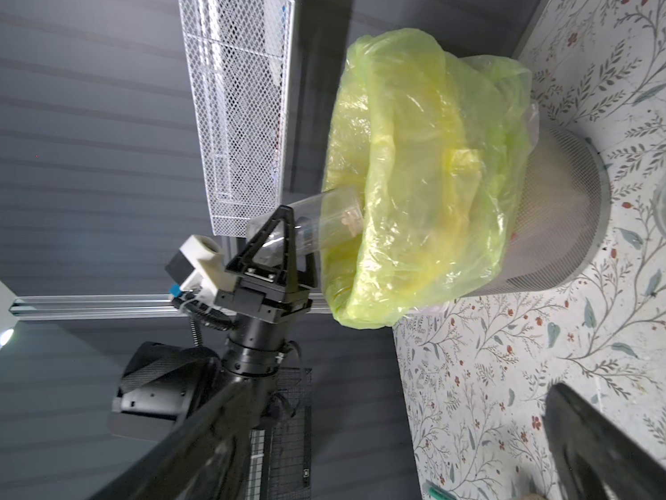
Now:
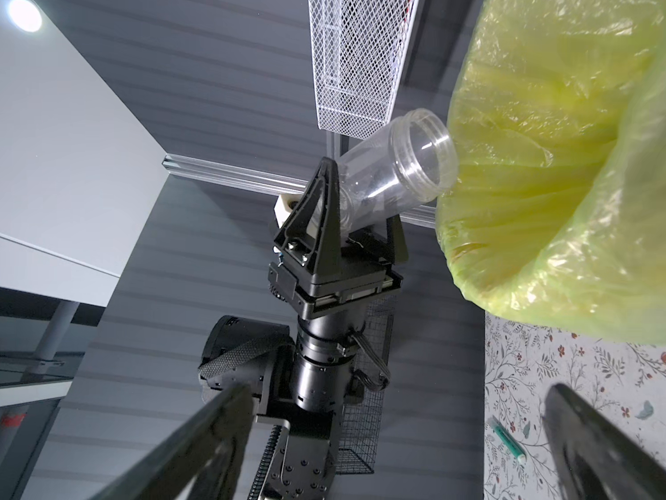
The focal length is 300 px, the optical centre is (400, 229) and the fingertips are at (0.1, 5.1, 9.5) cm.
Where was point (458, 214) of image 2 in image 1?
[337, 275]
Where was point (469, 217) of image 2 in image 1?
[345, 275]
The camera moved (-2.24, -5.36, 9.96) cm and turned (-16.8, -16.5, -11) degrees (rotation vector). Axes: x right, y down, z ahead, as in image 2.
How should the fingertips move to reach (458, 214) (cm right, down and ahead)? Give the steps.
Match in image 1: (337, 275)
Lens distortion: small, but non-square pixels can throw off triangulation
Depth ≈ 29.6 cm
Right of the camera = (x − centre x) × depth / focal length = (458 − 400) × 29.6 / 300 = 5.7 cm
Down from the camera = (y − centre y) × depth / focal length = (214 − 229) × 29.6 / 300 = -1.5 cm
Offset = (right, down, depth) − fingertips = (5.7, -1.5, 29.6) − (0.1, 5.1, 9.5) = (5.6, -6.6, 20.1) cm
Would closing now pinch that exact spot? no
